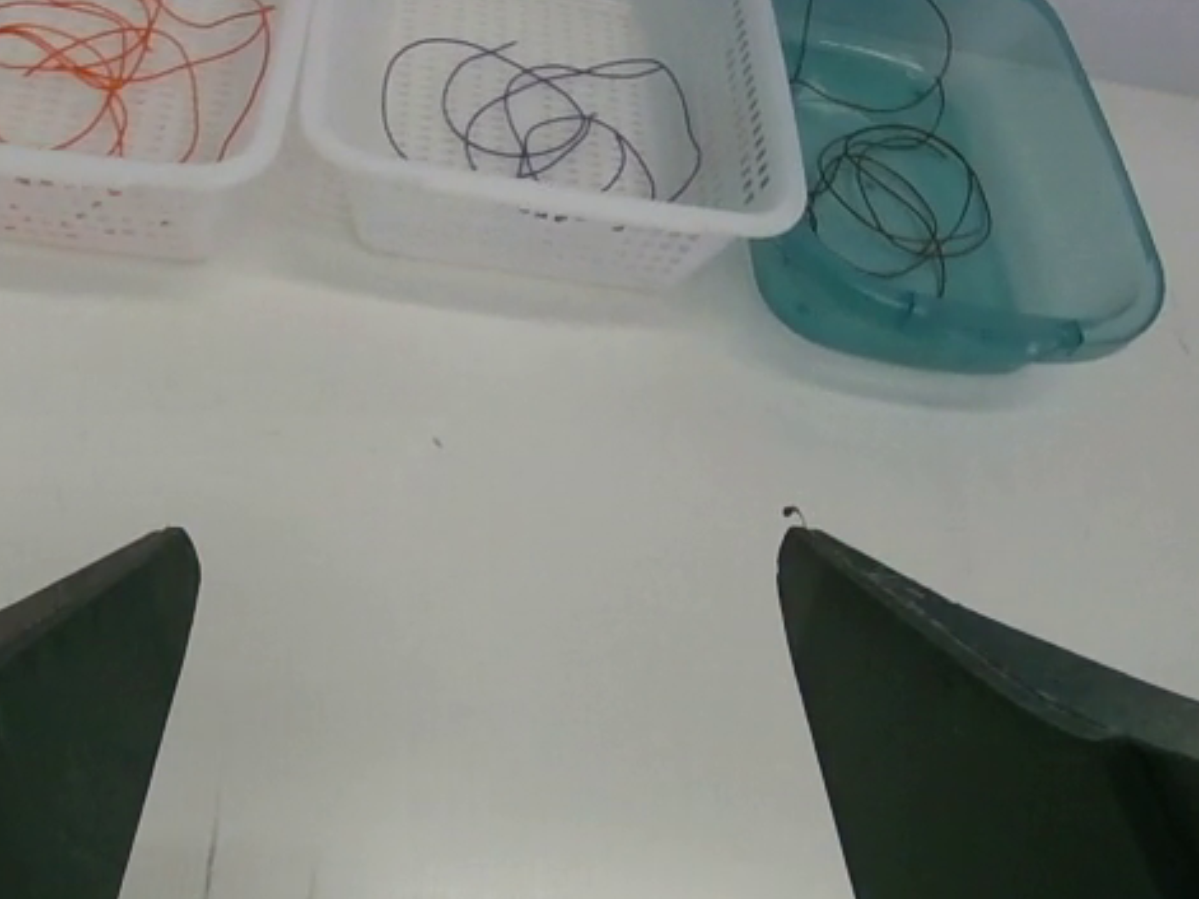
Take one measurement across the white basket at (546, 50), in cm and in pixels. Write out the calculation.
Physical size ~ 26.4 cm
Edges: (317, 12), (787, 90)
Size in pixels = sqrt((787 - 317)**2 + (90 - 12)**2) = 476 px
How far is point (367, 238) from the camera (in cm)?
56.0
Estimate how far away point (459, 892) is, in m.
0.41
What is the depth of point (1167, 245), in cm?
73.6
